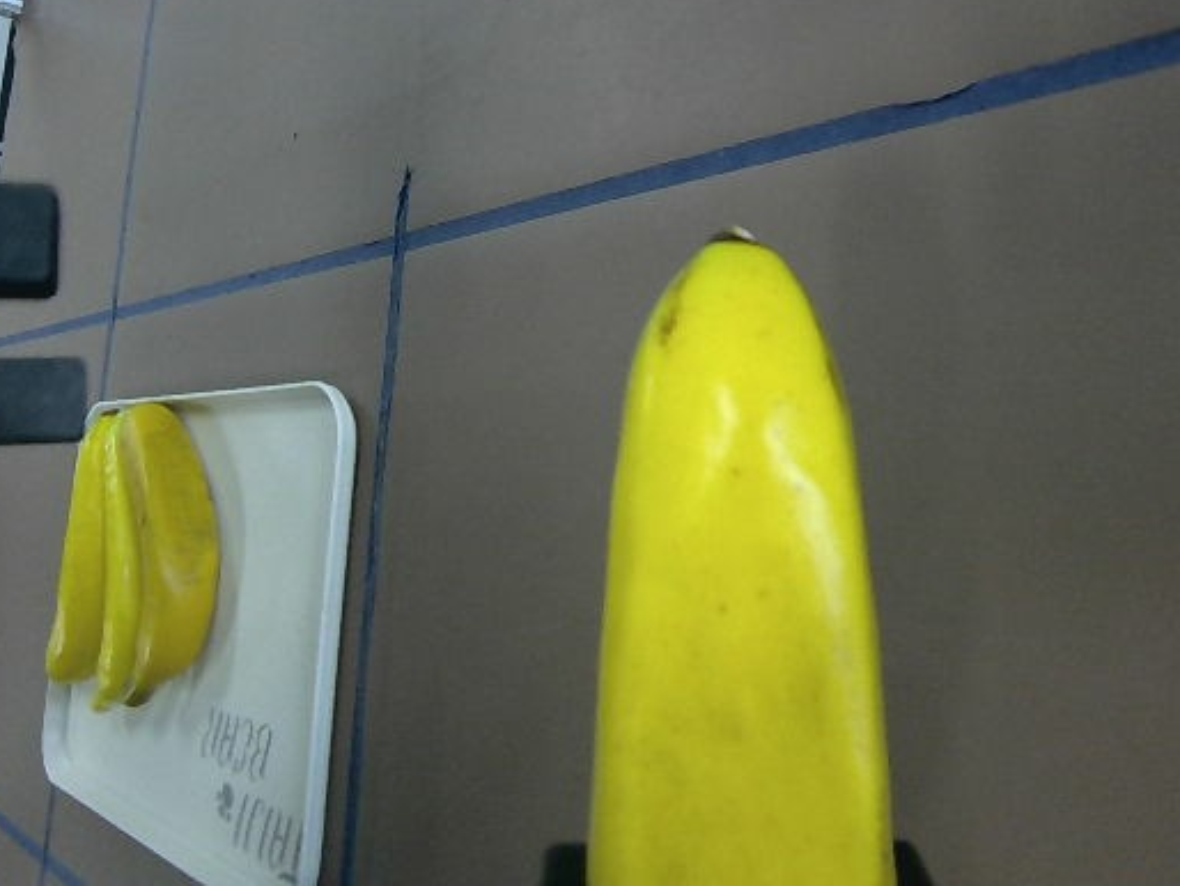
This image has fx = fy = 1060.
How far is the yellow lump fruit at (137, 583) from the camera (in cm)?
65.0
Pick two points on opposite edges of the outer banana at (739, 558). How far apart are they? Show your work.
True size: about 3.3 cm
Edge pixels: (609, 558), (866, 558)
Size in pixels = 866 - 609 = 257 px
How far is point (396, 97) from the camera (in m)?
0.570
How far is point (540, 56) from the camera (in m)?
0.483
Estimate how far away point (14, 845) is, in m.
0.803
